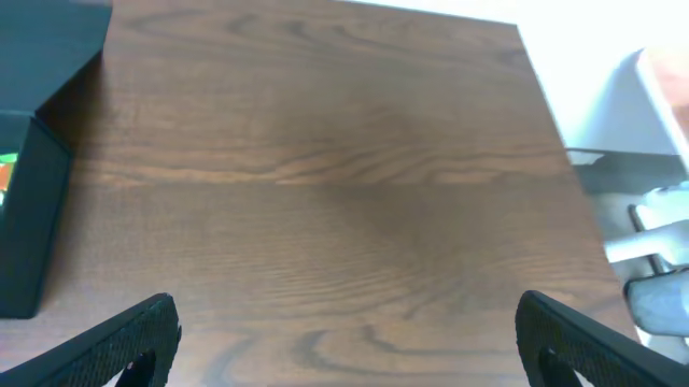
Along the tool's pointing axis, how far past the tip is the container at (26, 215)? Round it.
21 cm
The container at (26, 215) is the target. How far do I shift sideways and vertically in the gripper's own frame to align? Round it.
left 29 cm, down 8 cm
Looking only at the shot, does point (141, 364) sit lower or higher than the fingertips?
lower
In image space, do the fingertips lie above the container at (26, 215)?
no
